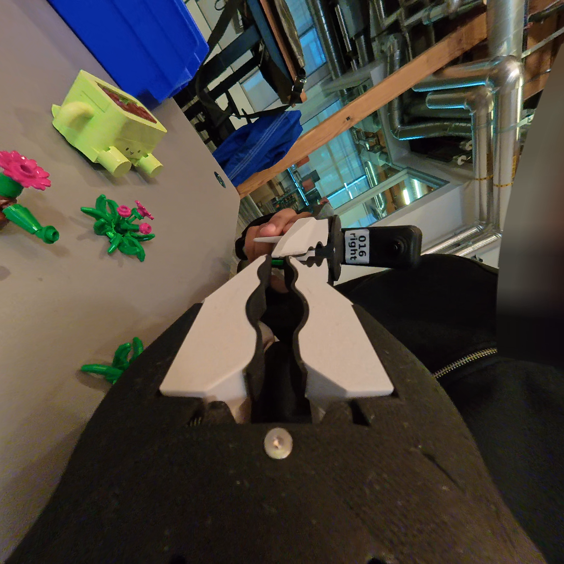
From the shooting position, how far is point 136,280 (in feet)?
0.524

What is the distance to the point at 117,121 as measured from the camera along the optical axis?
0.157 metres

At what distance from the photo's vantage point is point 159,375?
68 mm

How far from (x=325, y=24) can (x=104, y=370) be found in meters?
6.834

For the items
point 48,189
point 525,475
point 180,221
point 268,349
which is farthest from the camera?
point 268,349

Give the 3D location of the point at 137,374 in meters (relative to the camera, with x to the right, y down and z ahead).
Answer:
(-0.042, 0.027, 0.068)

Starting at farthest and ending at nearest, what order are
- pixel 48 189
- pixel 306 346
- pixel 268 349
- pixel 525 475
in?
pixel 268 349
pixel 525 475
pixel 48 189
pixel 306 346

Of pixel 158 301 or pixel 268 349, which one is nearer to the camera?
pixel 158 301

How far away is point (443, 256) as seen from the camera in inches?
13.53

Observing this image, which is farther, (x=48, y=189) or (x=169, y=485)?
(x=48, y=189)

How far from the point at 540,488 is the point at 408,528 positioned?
209 mm

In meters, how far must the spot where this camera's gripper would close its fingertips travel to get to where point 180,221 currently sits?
0.153

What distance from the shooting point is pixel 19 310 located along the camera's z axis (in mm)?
98

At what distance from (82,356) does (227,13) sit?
1.637m

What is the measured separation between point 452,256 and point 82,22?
1.641 ft

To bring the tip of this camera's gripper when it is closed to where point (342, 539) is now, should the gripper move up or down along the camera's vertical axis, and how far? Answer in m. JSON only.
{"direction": "down", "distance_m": 0.056}

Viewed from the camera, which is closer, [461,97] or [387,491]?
[387,491]

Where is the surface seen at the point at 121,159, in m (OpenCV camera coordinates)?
(-0.114, -0.087, 0.168)

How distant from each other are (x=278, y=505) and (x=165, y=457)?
0.024 m

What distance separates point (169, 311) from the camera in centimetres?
17.3

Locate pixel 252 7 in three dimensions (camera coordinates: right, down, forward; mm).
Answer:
(-144, -1324, 1141)

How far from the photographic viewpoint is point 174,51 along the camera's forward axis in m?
0.250

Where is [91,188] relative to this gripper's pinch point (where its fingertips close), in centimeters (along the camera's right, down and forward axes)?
(-13.1, -5.0, 1.0)

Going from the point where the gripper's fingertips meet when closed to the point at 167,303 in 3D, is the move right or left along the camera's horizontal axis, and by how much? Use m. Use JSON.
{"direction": "left", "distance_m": 0.085}

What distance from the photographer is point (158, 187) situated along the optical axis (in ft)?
0.797

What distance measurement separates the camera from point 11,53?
15.6 cm

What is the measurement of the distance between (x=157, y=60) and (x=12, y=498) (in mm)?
359
